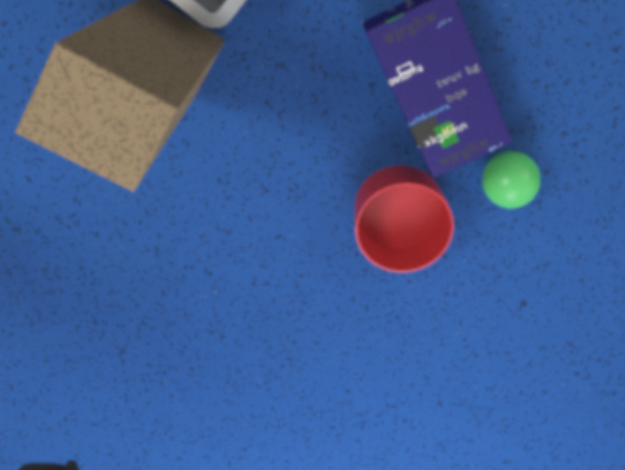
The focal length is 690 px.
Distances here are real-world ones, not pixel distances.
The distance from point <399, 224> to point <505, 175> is 9.5cm.
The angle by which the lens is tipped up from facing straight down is 26 deg.
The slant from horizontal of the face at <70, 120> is 0 deg.
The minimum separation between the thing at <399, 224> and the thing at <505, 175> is 3.0cm.
